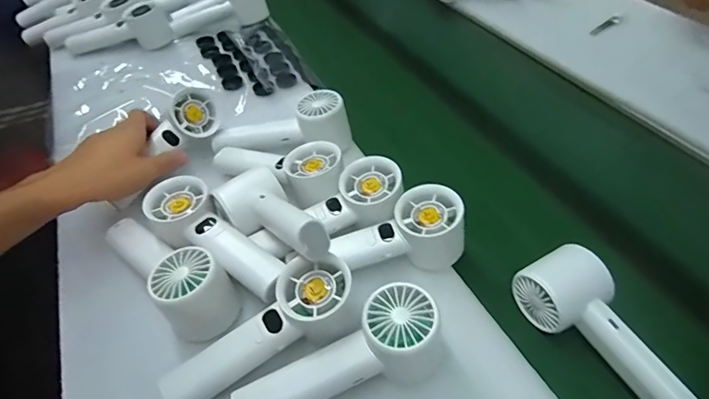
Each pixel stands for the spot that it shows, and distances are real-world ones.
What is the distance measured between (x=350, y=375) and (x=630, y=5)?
0.824 meters

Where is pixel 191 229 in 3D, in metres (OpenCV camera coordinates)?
(-0.144, 0.026, 0.391)

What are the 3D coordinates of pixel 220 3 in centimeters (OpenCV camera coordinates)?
(-23.0, -33.5, 75.5)

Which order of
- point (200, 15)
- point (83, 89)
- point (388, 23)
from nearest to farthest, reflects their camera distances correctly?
point (83, 89) < point (200, 15) < point (388, 23)

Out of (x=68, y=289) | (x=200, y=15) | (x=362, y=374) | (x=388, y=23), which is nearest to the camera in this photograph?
(x=362, y=374)

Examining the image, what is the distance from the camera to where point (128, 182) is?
0.418 metres

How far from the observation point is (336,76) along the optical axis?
1.171 m

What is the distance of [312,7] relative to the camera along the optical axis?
1.178m

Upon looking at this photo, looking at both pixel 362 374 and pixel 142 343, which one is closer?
pixel 362 374

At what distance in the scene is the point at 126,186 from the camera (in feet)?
1.370

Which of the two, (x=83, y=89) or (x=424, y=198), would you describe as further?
(x=83, y=89)

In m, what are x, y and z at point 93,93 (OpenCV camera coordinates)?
(-0.376, -0.153, 0.637)

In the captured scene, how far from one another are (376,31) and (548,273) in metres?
0.891

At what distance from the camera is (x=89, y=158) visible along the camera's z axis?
40.5 centimetres

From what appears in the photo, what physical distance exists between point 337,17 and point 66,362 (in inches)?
39.70

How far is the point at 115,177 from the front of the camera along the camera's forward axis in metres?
0.408

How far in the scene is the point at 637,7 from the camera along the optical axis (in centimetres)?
77.4

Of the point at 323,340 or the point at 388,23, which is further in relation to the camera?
the point at 388,23

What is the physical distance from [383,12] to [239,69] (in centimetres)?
54.9

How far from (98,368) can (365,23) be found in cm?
98.6

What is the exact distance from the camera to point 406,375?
1.082 feet

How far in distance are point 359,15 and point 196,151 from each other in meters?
0.721

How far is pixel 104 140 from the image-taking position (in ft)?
1.406
